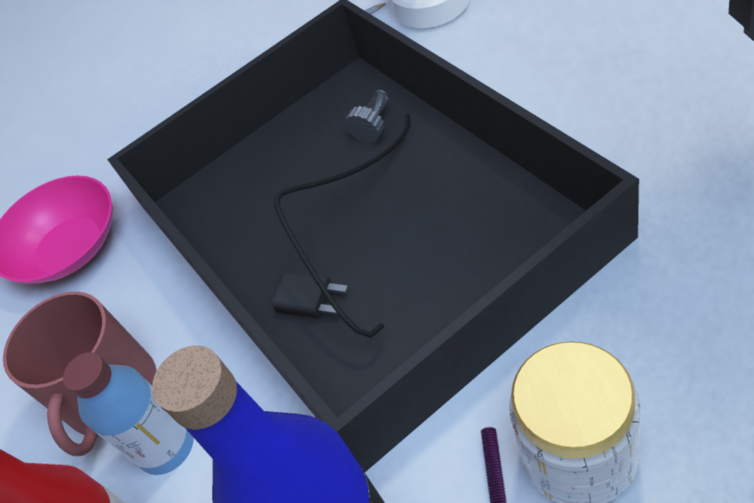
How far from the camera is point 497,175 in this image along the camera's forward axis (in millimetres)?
744

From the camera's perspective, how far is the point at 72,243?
83.0 cm

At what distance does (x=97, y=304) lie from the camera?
0.65 meters

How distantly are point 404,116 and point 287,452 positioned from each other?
51.2cm

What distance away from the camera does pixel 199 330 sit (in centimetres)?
72.5

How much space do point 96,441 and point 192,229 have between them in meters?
0.23

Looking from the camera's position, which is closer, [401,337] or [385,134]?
[401,337]

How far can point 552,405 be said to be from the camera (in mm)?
495

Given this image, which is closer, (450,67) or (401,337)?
(401,337)

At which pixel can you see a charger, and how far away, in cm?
(304, 295), 69.2 cm

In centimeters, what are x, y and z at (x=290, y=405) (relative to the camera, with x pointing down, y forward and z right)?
(12.6, 65.5, -7.1)

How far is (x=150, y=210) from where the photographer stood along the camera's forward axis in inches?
28.56

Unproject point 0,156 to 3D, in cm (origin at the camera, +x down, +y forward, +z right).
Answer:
(-11.5, 95.9, -45.4)

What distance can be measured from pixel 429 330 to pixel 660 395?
0.19m

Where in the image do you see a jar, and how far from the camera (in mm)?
(576,423), 485 mm

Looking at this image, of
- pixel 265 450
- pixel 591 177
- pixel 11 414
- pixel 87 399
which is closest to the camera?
pixel 265 450

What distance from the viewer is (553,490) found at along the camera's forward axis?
0.53m

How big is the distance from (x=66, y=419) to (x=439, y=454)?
0.31m

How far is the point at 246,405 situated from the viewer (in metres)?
0.34
